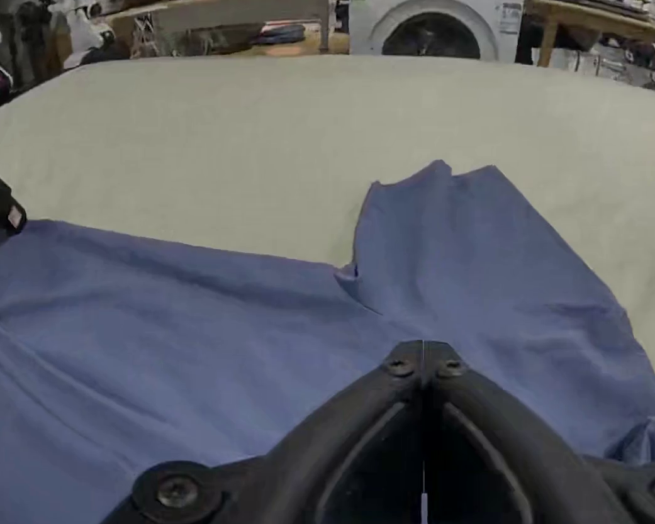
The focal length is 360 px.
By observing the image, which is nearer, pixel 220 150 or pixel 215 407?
pixel 215 407

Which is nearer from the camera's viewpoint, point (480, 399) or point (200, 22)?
point (480, 399)

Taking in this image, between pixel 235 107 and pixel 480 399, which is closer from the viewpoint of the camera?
pixel 480 399

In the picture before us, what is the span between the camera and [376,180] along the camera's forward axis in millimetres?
328

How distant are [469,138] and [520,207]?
0.173 meters

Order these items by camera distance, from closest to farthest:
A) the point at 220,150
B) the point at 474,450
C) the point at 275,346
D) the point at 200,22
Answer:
1. the point at 474,450
2. the point at 275,346
3. the point at 220,150
4. the point at 200,22

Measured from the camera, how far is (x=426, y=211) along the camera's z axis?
0.943 ft

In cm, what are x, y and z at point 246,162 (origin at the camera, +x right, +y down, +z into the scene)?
(-9.7, -11.0, 40.2)

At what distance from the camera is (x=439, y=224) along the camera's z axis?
275 millimetres

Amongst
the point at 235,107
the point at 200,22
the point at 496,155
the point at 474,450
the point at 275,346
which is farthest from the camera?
the point at 200,22

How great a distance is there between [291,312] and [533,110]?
521 millimetres

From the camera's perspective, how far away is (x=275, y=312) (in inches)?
9.03

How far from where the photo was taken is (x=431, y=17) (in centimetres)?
93.3

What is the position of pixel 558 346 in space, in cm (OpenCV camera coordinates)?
(13.6, 5.9, 18.5)

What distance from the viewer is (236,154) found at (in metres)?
0.422

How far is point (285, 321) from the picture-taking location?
0.734 feet

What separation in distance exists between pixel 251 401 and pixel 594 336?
21.0 centimetres

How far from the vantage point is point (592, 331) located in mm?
186

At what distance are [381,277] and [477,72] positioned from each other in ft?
2.181

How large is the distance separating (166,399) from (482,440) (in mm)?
184

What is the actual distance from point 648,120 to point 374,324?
690 mm

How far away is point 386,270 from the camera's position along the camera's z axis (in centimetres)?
24.9

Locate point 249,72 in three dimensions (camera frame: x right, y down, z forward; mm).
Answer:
(-197, -414, 732)
